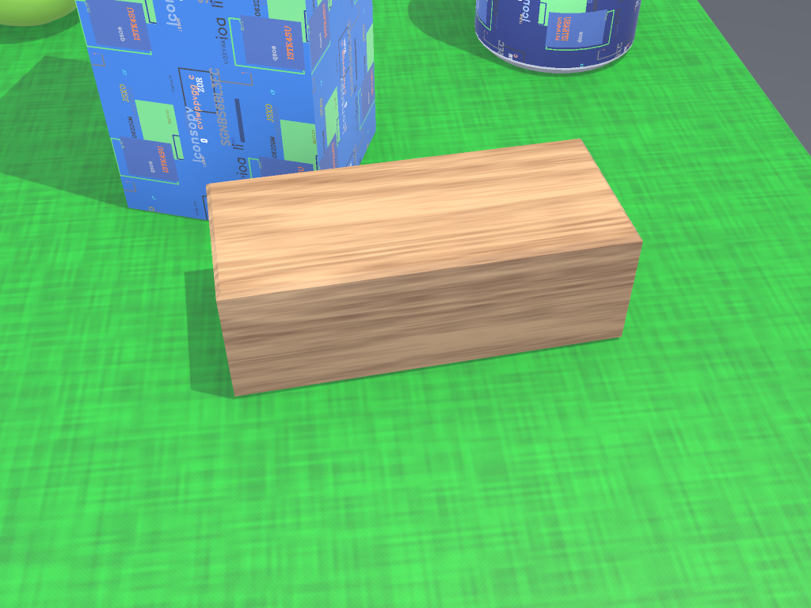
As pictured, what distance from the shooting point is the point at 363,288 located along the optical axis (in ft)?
0.863

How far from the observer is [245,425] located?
27.6 centimetres

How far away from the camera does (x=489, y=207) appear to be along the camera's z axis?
28.2cm

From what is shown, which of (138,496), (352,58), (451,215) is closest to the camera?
(138,496)

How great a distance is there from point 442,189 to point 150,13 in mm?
105

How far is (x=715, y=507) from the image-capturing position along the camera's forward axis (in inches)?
10.06

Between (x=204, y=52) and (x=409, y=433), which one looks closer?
(x=409, y=433)

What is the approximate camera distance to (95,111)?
39.9cm

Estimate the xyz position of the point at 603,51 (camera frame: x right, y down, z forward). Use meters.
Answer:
(0.087, -0.111, 0.413)

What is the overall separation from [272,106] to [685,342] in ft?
0.498

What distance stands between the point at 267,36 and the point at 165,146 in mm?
63

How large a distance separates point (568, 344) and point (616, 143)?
0.119 metres

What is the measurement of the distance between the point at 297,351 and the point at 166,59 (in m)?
0.105

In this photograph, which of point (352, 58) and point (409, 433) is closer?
point (409, 433)

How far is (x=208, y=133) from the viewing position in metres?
0.316

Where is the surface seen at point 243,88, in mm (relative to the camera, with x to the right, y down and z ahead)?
(-52, -69, 301)

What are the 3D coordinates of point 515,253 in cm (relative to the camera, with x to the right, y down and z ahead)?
(3.1, -1.4, 26.7)

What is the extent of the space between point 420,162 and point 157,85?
9.0 cm

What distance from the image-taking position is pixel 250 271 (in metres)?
0.261

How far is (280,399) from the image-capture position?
0.930ft

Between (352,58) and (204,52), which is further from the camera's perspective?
(352,58)

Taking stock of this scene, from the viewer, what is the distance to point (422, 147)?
379mm

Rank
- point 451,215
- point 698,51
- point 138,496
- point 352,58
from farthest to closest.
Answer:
point 698,51, point 352,58, point 451,215, point 138,496
